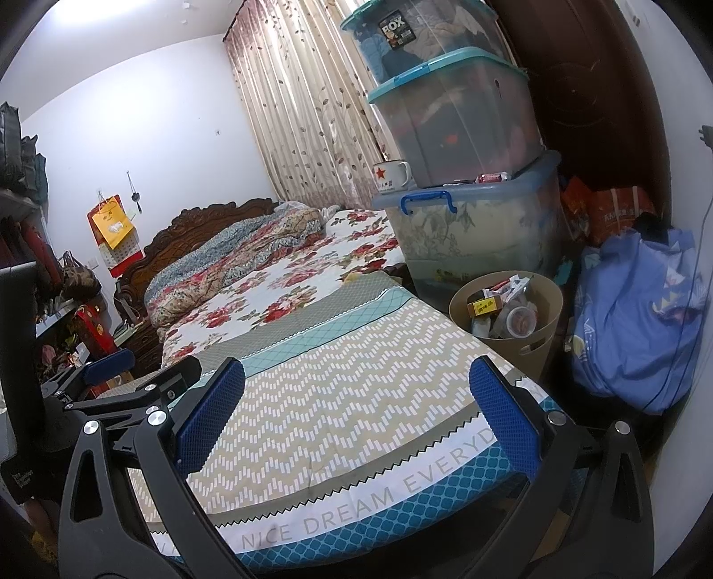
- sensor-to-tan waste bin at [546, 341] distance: 0.362 m
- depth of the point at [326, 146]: 1.717 m
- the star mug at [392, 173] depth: 0.700 m
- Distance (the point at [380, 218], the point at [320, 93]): 0.973 m
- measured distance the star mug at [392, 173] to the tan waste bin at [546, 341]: 0.560 m
